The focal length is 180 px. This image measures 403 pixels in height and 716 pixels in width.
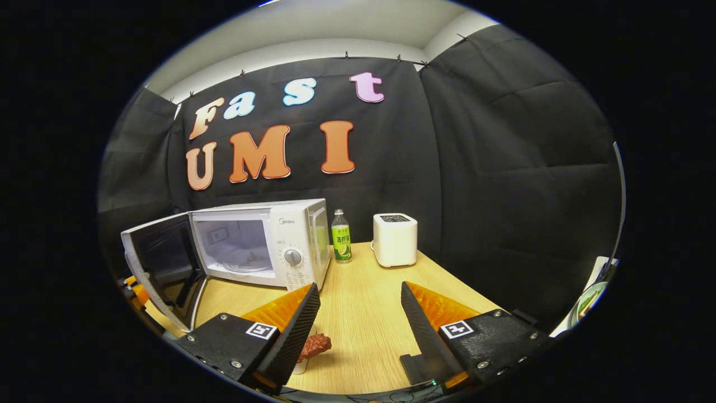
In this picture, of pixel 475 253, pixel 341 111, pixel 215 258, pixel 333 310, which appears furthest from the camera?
pixel 341 111

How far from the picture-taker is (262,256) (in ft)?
1.693

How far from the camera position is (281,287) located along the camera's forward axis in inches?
15.59

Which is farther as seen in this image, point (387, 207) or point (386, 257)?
point (387, 207)

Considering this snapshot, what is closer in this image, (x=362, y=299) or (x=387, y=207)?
(x=362, y=299)

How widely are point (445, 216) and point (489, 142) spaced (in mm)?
467

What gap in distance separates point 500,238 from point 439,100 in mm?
854

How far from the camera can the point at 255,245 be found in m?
0.598

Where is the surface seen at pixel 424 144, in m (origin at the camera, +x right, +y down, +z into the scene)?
(0.333, -0.355, 0.815)

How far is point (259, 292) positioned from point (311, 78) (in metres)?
1.128

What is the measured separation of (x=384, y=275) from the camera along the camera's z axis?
1.554 ft

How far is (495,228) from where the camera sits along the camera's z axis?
1.872 feet

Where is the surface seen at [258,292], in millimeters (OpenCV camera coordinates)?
(-266, 256, 357)

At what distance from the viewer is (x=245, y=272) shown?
0.385 meters

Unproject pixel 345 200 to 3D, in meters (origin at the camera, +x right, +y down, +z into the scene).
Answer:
(-0.062, -0.031, 0.805)

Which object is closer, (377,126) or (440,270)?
(440,270)

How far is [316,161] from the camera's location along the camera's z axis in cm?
77.6

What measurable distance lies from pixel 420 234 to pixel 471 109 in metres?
0.760

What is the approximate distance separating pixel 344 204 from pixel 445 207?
504 millimetres

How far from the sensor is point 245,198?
2.465 feet

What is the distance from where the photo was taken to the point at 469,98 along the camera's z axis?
0.586 meters

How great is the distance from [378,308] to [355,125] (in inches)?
32.74

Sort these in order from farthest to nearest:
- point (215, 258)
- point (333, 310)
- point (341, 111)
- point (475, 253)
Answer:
point (341, 111) → point (475, 253) → point (215, 258) → point (333, 310)
